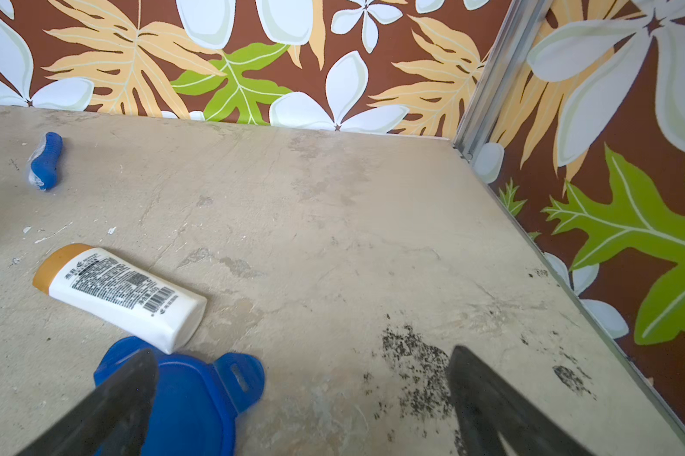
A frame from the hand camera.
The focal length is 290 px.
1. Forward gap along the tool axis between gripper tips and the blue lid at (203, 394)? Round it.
0.04m
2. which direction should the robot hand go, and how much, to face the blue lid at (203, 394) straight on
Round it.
Left: 0.06m, down: 0.08m
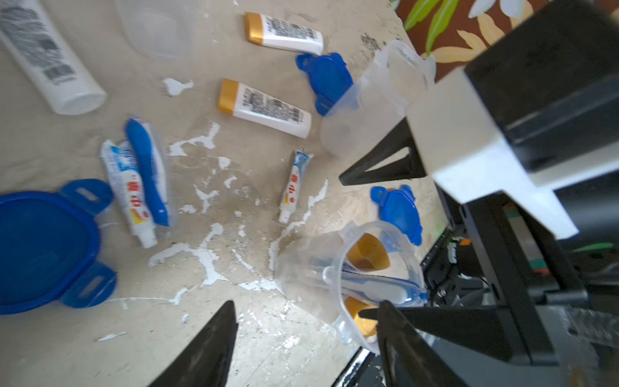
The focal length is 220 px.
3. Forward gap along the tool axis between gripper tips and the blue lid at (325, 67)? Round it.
0.35m
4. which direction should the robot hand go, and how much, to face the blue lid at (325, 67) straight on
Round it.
Right: 0.03m, up: 0.10m
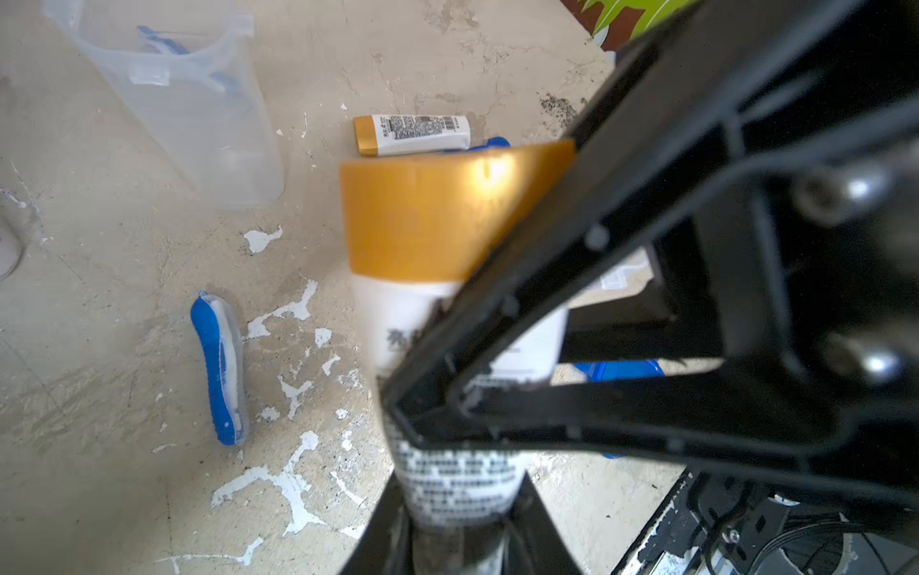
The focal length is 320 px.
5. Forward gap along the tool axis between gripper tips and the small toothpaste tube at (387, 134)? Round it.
0.28m
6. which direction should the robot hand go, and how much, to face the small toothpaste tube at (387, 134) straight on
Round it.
Left: 0.07m, up: 0.07m
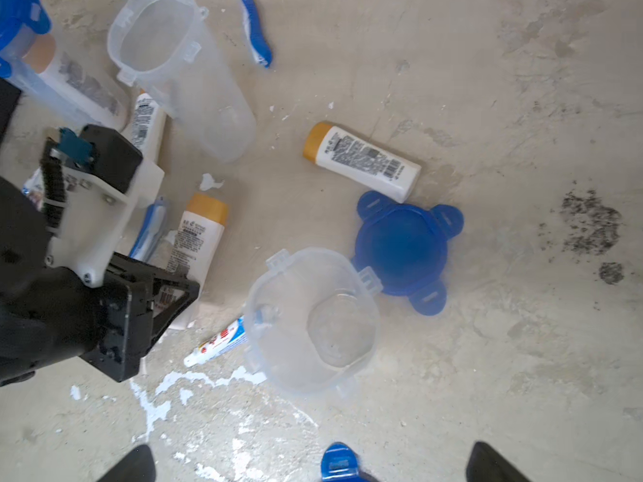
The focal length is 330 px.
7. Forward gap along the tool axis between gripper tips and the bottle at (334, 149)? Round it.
0.29m
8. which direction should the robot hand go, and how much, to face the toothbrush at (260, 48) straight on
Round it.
Left: 0.06m, up: 0.14m
